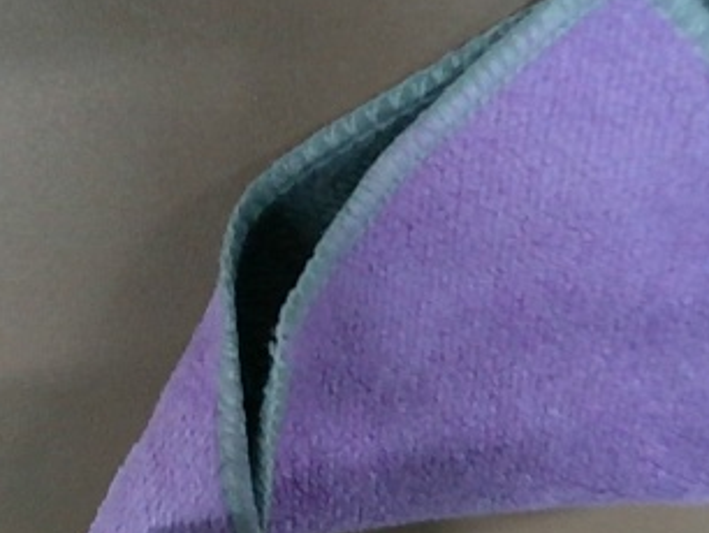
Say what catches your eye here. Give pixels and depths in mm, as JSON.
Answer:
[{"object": "towel", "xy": [642, 316], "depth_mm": 160}]

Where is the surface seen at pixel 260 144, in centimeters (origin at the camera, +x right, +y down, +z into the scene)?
(-1.7, -2.2, 16.0)

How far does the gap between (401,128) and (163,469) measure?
74mm

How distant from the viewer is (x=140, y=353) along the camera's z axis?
0.177 metres

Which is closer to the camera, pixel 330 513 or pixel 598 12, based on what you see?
pixel 598 12

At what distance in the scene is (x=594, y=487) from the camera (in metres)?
0.173

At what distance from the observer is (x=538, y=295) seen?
0.523 ft

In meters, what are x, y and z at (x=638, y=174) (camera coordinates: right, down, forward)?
(0.047, -0.015, 0.151)

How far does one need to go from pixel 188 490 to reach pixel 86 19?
84 millimetres

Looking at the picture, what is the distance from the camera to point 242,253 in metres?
0.162

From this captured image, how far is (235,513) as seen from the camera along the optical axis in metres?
0.153

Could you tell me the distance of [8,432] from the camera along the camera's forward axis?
18.5cm

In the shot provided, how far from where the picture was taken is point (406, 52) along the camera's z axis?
15.3 cm

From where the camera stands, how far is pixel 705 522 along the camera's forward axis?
0.608 ft

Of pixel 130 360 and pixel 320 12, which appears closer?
pixel 320 12

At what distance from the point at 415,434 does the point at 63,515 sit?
83 mm

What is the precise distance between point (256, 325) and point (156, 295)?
2.3 cm

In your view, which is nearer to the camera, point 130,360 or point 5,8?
point 5,8
